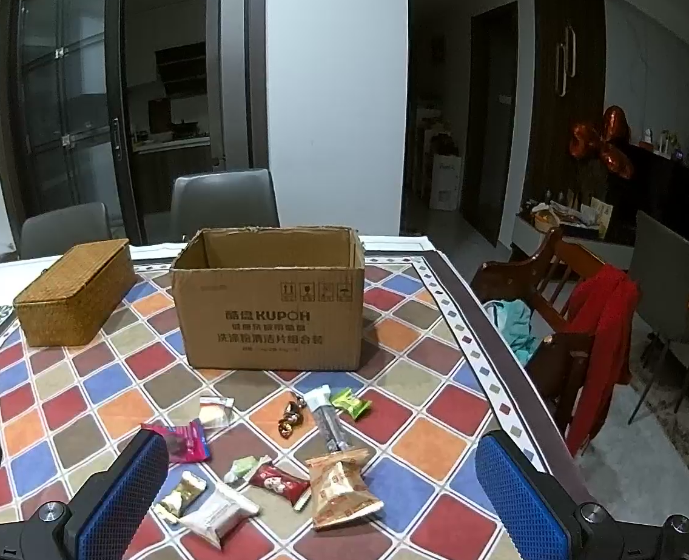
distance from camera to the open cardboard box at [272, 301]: 42.8 centimetres
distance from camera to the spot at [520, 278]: 94.4 centimetres
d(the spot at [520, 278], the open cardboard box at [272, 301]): 76.4 centimetres
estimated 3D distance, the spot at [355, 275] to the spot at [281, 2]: 145.1 centimetres
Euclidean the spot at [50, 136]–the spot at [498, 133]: 323.8 centimetres
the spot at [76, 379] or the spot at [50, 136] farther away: The spot at [50, 136]
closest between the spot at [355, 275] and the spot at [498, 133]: The spot at [355, 275]
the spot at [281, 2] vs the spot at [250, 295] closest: The spot at [250, 295]
